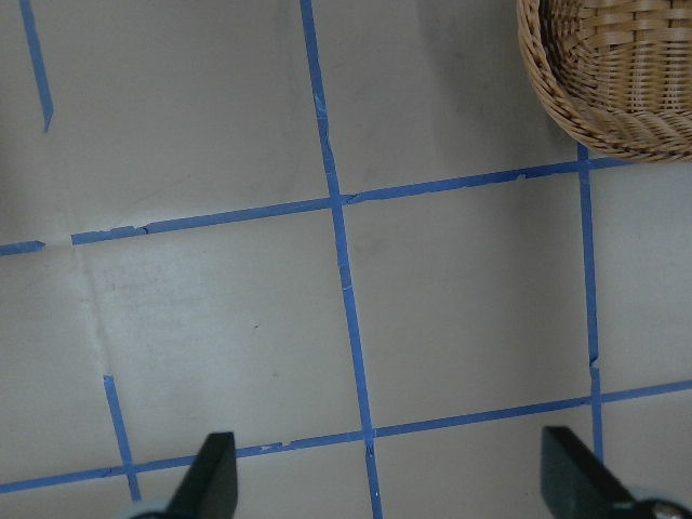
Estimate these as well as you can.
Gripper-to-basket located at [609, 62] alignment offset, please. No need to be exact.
22 centimeters right / 20 centimeters up

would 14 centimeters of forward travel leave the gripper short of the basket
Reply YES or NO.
YES

